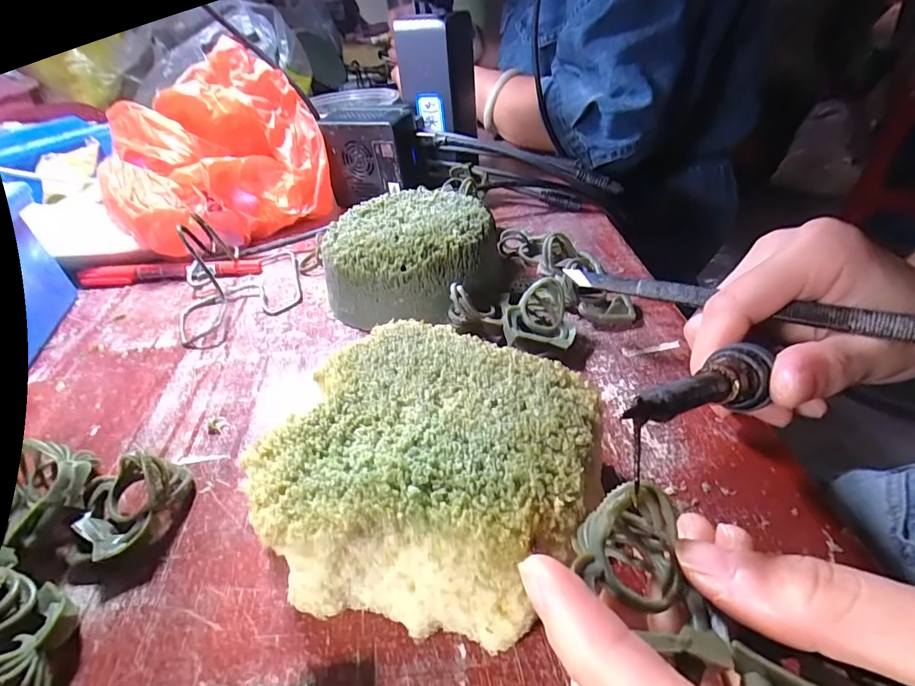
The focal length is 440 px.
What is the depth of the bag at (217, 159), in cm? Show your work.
Edges: (115, 223), (306, 104)
True size ≈ 17.9 cm
Apparent size = √((306 - 115)² + (223 - 104)²) = 225 px
Distance from the camera = focal length · true size / apparent size = 440 · 17.9 / 225 = 35.0 cm
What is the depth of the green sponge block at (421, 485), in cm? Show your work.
Edges: (244, 489), (602, 489)
True size ≈ 12.5 cm
Apparent size = 602 - 244 = 358 px
Distance from the camera = focal length · true size / apparent size = 440 · 12.5 / 358 = 15.4 cm
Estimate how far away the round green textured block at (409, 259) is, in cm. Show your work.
Edges: (321, 259), (500, 259)
True size ≈ 11.0 cm
Apparent size = 500 - 321 = 179 px
Distance from the camera = focal length · true size / apparent size = 440 · 11.0 / 179 = 27.0 cm
